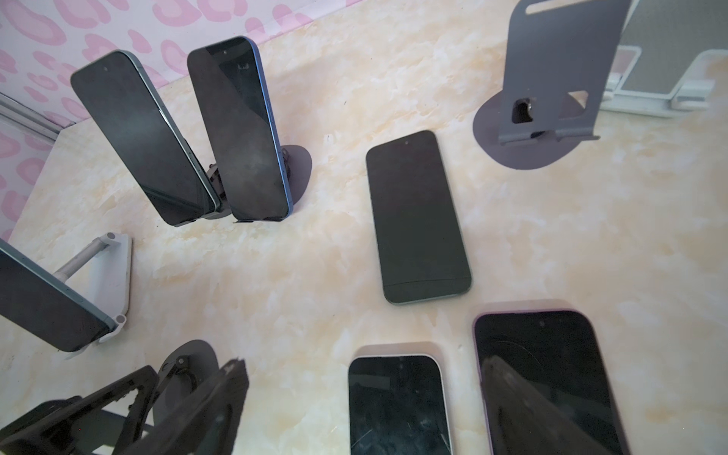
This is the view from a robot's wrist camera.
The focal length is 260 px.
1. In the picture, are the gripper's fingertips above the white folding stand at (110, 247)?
No.
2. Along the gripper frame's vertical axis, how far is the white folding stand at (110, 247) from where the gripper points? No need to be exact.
Shift 9cm down.
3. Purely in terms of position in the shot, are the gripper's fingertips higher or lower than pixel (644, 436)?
In the shot, the gripper's fingertips appear higher than pixel (644, 436).
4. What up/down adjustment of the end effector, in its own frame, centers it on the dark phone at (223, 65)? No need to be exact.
It's 11cm up in the gripper's frame.
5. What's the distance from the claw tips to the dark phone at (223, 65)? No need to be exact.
About 25cm from the dark phone at (223, 65).
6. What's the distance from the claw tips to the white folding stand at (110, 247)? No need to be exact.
About 42cm from the white folding stand at (110, 247).
